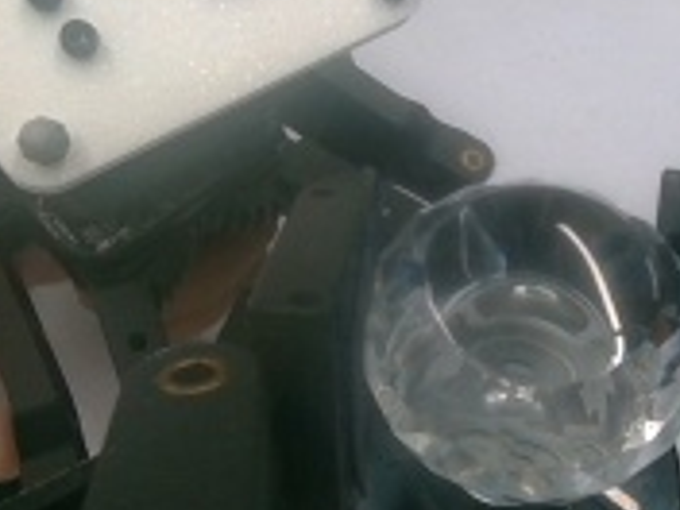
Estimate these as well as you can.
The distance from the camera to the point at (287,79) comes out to 11.5 cm.
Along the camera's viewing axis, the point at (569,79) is 36.2 cm out.
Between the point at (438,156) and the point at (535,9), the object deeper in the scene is the point at (535,9).
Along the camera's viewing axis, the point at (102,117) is 10.7 cm out.
